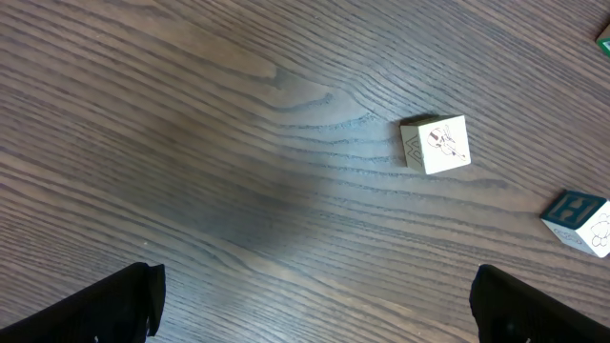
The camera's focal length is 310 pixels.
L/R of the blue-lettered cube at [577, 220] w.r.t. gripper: Right.
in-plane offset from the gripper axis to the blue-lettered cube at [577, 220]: Right by 0.19 meters, then down by 0.05 meters.
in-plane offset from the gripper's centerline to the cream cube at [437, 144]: Right by 0.08 meters, then up by 0.00 meters.
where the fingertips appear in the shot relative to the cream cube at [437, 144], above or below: Below.
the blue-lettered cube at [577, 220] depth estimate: 0.21 meters.
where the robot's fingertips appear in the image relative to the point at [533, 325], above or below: Above.
